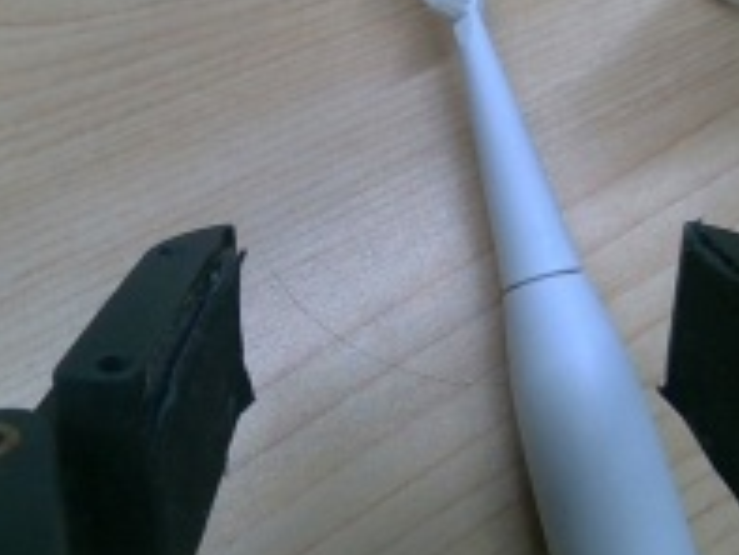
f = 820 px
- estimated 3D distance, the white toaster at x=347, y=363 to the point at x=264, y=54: no white toaster in view
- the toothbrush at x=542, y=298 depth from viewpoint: 15 centimetres
